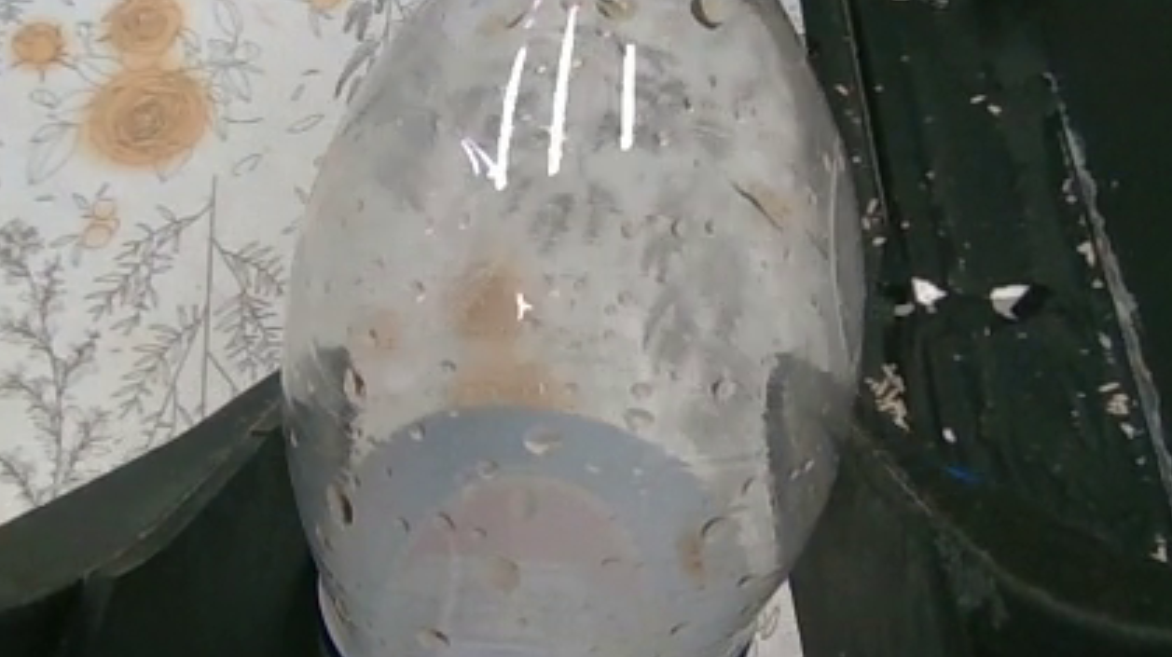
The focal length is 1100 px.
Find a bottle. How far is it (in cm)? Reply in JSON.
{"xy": [577, 300], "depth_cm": 8.9}
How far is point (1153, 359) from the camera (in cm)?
33.7
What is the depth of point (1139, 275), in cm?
35.0
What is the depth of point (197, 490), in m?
0.095
